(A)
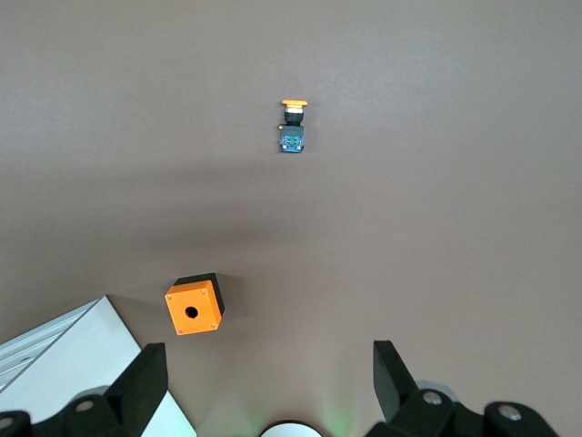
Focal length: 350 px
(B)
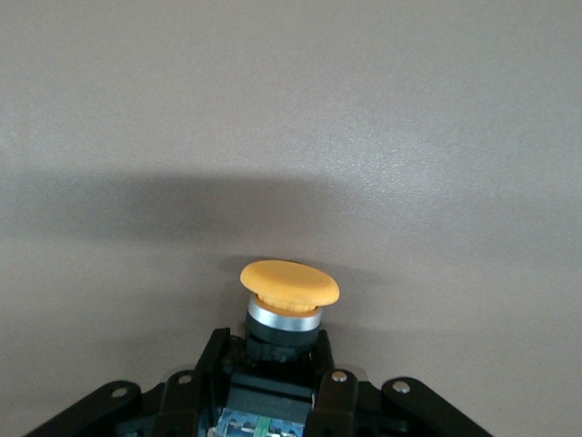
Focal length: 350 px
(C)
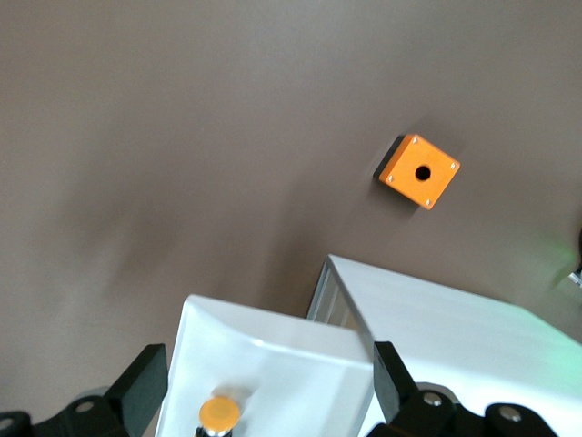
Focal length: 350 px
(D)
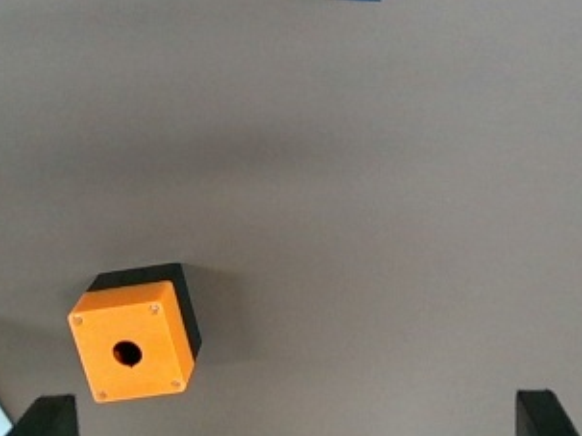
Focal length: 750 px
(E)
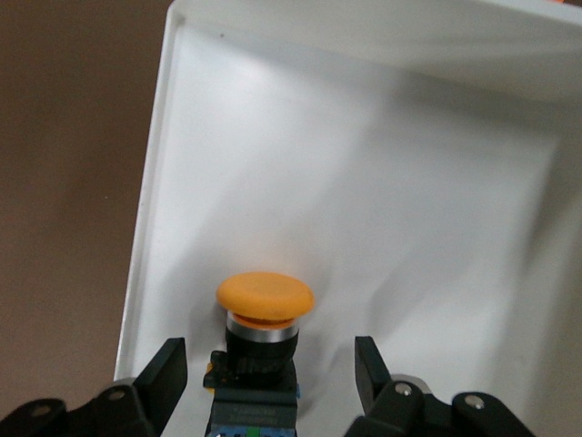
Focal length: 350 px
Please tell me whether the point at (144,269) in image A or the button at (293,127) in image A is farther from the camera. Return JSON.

{"answer": "point at (144,269) in image A"}

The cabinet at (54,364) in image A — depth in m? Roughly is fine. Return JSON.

{"answer_m": 0.48}

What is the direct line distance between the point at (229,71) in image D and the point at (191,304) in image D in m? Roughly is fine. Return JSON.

{"answer_m": 0.19}

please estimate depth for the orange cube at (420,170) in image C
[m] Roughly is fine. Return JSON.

{"answer_m": 0.48}

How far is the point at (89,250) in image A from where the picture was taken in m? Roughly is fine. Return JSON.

{"answer_m": 0.62}

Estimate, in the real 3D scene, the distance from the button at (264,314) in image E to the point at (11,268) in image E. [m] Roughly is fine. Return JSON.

{"answer_m": 0.36}

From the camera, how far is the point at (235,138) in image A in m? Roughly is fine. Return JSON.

{"answer_m": 0.56}

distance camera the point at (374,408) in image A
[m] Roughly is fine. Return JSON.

{"answer_m": 0.70}

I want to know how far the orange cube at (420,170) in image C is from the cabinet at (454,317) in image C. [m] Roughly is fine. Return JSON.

{"answer_m": 0.19}

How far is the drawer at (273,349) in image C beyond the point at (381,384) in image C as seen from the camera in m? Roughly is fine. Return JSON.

{"answer_m": 0.15}

